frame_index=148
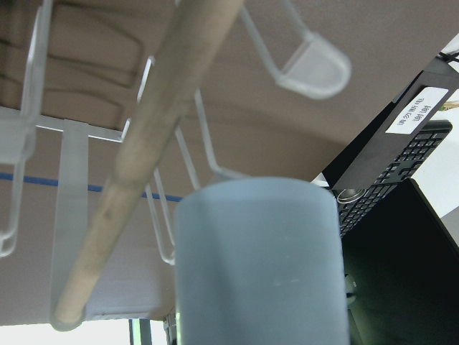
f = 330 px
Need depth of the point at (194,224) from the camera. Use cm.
11.7
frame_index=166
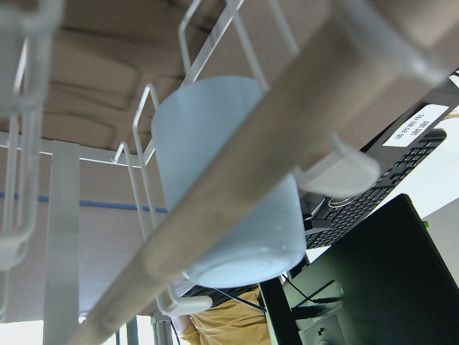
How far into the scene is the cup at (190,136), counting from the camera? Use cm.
14.8
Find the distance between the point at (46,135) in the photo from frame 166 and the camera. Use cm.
26.4
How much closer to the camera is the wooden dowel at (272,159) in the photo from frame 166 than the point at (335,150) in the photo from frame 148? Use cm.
35.9
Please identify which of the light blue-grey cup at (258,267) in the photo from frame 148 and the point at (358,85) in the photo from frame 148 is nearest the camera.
light blue-grey cup at (258,267) in the photo from frame 148
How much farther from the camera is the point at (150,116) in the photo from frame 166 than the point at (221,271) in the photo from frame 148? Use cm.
16.7
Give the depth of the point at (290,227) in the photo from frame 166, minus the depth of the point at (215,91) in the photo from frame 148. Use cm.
-16.9
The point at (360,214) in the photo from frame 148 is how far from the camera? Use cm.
75.6
